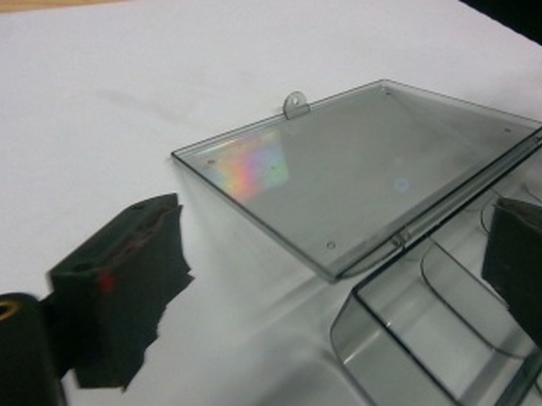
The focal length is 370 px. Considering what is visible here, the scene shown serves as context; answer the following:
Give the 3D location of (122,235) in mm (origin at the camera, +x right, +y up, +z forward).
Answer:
(-29, -7, 76)

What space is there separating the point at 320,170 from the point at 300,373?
0.115 m

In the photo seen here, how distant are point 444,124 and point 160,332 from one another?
0.238 meters

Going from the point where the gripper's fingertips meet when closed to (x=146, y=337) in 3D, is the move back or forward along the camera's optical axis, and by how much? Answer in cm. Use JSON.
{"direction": "back", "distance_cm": 3.3}

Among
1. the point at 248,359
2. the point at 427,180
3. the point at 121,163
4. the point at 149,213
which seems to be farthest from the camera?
the point at 427,180

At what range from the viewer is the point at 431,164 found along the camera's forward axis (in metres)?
0.233

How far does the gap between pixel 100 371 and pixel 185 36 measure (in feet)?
0.931

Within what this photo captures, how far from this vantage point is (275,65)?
288 mm

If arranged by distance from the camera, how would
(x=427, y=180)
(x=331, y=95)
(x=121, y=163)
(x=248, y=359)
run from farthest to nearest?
(x=331, y=95)
(x=427, y=180)
(x=121, y=163)
(x=248, y=359)

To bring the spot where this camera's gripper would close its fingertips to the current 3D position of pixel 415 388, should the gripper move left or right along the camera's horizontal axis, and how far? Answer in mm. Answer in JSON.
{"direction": "right", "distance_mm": 39}

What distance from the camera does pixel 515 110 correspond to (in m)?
0.297

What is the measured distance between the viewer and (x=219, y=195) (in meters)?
0.195

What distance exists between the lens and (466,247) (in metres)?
0.189

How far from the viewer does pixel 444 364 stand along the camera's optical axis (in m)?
0.148

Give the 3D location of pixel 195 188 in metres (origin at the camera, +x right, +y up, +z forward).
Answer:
(-0.039, 0.008, 0.196)

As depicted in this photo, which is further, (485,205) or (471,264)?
(485,205)

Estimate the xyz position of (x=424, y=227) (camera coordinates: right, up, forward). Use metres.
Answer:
(0.059, -0.009, 0.137)

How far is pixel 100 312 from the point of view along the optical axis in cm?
6.5

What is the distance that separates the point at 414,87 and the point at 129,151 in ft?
0.740

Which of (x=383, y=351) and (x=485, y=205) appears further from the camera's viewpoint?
(x=485, y=205)

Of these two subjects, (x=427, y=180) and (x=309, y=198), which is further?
(x=427, y=180)

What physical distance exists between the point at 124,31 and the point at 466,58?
0.312m

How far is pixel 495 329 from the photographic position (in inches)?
6.30

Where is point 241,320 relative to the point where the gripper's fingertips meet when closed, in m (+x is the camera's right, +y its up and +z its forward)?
(-0.031, -0.041, 0.040)

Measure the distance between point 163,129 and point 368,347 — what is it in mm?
163

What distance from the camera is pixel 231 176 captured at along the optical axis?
20.4 centimetres

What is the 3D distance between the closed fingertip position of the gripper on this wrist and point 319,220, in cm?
7.9
